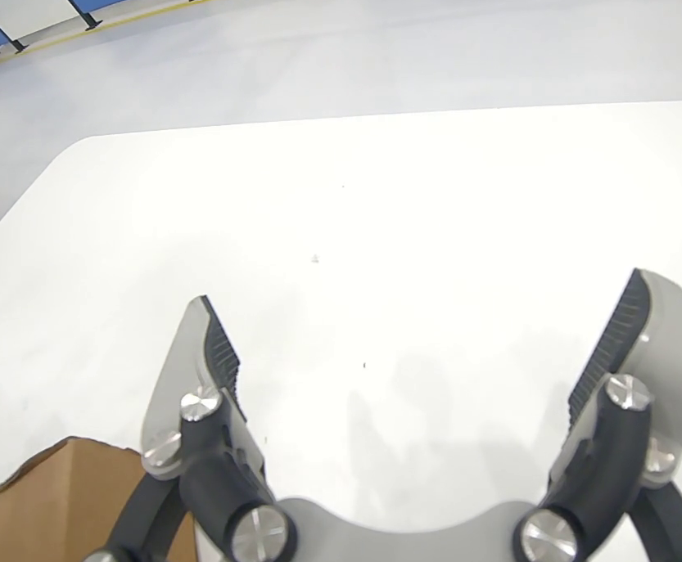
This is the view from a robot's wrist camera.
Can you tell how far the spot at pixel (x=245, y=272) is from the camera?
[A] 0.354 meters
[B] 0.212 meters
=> [A] 0.354 meters
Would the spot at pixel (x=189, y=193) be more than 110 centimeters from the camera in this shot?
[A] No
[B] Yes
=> [A] No
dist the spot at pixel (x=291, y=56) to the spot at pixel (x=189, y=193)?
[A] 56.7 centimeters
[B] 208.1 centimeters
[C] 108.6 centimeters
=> [B] 208.1 centimeters
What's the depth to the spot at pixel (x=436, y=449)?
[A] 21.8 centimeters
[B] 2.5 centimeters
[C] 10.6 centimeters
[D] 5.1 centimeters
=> [A] 21.8 centimeters
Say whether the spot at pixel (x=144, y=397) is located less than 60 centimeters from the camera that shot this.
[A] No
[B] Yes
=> [B] Yes
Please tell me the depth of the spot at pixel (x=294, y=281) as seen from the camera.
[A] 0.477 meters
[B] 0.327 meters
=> [B] 0.327 meters
